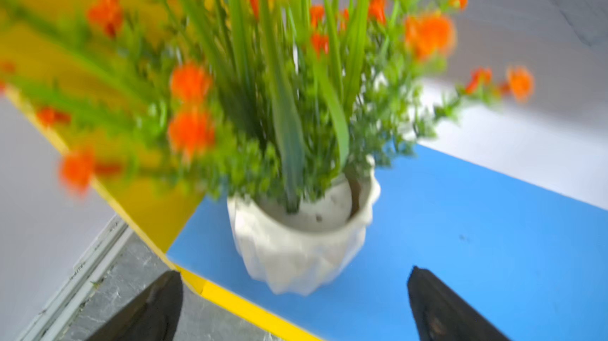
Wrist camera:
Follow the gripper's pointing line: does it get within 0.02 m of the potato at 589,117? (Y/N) I can't tell, because I don't see any potato.
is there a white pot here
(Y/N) Y
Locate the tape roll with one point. I can't find the tape roll in this picture.
